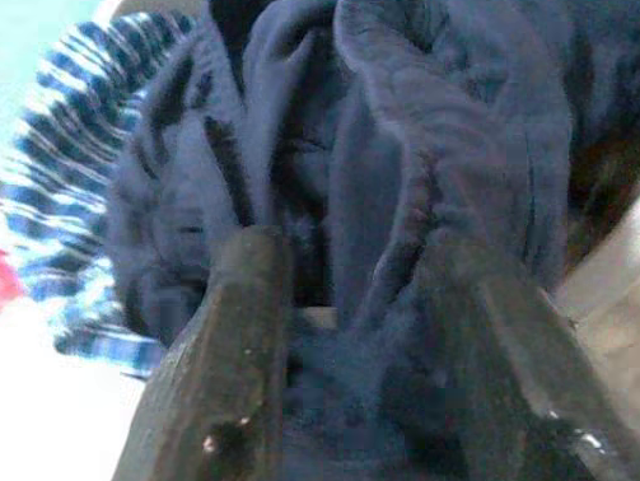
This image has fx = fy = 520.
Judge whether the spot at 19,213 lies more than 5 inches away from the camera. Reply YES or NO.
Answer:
YES.
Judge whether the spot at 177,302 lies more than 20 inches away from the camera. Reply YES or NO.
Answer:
NO.
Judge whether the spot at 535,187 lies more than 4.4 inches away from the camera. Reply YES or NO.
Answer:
YES.
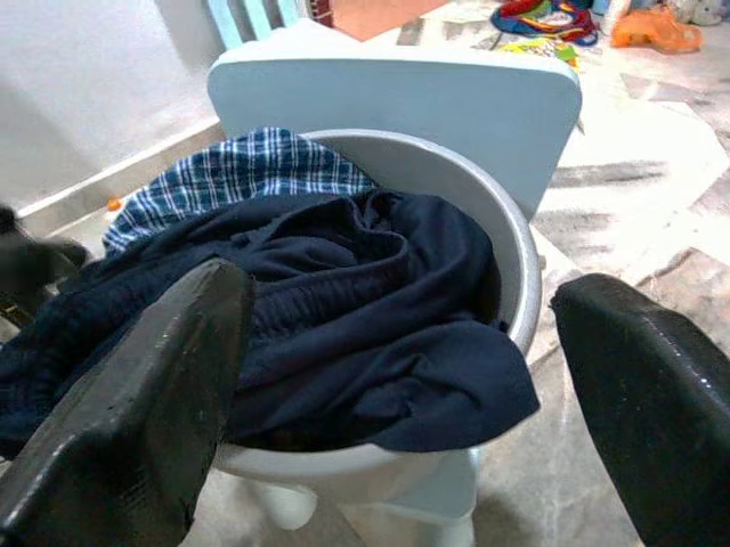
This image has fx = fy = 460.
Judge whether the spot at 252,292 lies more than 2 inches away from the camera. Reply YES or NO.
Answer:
YES.
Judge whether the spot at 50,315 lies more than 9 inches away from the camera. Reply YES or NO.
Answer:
YES.
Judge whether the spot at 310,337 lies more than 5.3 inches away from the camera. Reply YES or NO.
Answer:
YES.
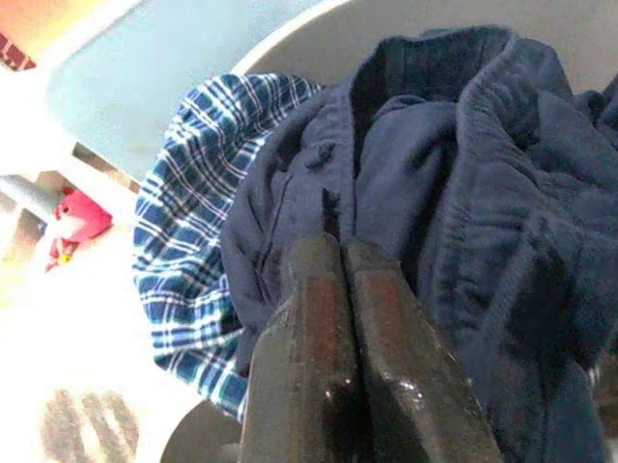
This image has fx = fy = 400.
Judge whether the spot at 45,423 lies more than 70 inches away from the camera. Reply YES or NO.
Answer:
NO.
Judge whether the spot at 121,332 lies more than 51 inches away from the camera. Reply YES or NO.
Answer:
NO.
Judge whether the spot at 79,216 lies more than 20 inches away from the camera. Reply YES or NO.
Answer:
YES.
